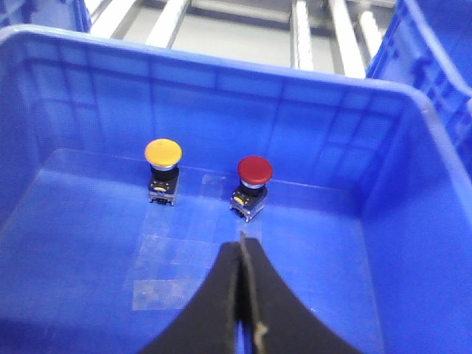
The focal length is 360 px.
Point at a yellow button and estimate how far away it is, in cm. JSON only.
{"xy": [163, 154], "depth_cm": 38.4}
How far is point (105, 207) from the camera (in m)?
0.422
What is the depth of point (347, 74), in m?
0.710
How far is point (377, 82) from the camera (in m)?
0.377
